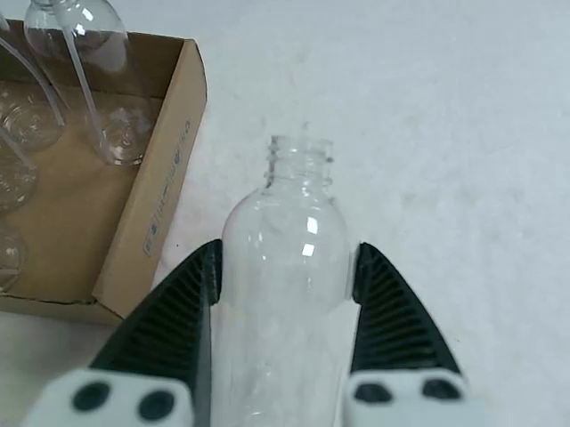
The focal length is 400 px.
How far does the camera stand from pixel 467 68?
324 millimetres

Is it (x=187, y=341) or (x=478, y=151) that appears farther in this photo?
(x=478, y=151)

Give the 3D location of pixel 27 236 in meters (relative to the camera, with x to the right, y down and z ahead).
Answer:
(-0.157, 0.013, 0.237)

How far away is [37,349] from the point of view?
0.207 meters

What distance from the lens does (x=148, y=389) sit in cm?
7.5

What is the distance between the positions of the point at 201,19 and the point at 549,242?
12.33 inches

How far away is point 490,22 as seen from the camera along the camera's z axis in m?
0.354

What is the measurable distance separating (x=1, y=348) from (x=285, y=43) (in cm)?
28.2

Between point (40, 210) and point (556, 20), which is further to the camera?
point (556, 20)

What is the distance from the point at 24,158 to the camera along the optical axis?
0.866ft

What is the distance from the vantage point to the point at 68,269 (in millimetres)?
228

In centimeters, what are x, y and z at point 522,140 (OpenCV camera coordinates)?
(16.4, -5.3, 28.9)

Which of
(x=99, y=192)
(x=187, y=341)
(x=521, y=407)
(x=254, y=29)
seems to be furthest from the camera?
(x=254, y=29)

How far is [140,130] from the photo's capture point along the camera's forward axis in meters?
0.268

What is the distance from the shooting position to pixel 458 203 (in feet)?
0.853

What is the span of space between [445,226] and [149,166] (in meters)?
0.177

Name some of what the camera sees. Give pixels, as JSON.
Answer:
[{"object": "topless bottle", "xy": [285, 200]}]

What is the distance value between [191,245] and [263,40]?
0.188m
